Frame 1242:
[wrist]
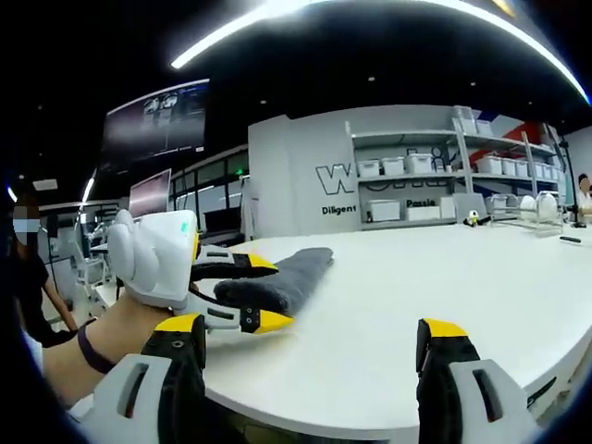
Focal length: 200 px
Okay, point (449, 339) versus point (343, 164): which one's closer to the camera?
That's point (449, 339).
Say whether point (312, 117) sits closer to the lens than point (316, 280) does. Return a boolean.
false
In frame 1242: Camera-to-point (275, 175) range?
About 290 centimetres.
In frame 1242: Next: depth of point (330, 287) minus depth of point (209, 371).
I'd say 22 centimetres.
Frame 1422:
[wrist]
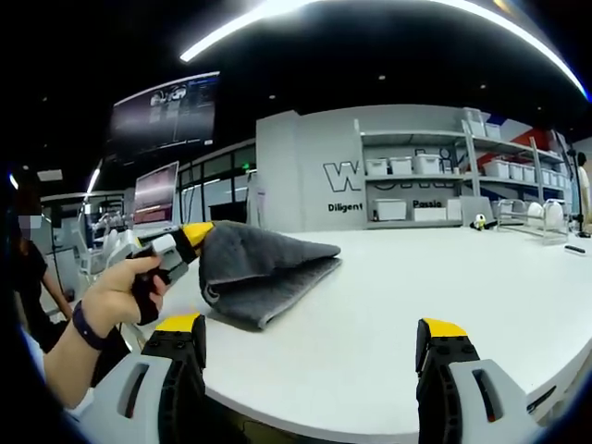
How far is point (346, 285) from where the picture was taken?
Somewhere near 36 centimetres.
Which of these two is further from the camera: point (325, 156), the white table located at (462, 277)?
Point (325, 156) is the more distant one.
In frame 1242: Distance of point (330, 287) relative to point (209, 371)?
27 centimetres or so.
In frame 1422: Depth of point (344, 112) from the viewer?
274 centimetres or so.
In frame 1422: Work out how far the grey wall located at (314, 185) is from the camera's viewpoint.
The grey wall located at (314, 185) sits about 302 centimetres away.
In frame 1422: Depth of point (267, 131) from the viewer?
Close to 292 centimetres.
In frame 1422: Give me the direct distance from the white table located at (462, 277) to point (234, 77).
I get 295 centimetres.
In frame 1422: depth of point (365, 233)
The camera is 108 centimetres from point (365, 233).
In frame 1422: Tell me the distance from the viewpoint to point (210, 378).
Its depth is about 13 centimetres.
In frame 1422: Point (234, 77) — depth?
Looks like 184 centimetres.
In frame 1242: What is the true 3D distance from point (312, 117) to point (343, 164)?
Roughly 99 centimetres.
